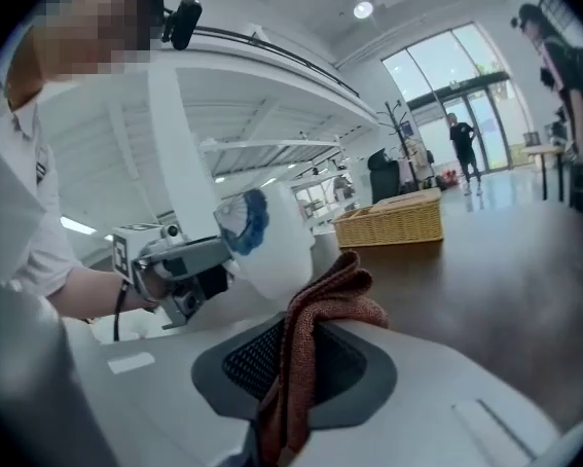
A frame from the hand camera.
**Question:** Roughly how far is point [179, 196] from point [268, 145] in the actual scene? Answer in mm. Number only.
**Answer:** 921

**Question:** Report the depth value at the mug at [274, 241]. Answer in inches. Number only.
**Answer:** 4.7

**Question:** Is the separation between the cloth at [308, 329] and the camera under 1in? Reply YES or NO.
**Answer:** NO

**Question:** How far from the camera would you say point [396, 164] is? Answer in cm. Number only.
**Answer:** 103.7

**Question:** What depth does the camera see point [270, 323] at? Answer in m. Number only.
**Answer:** 0.085

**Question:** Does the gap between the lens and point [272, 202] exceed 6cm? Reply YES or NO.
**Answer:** YES

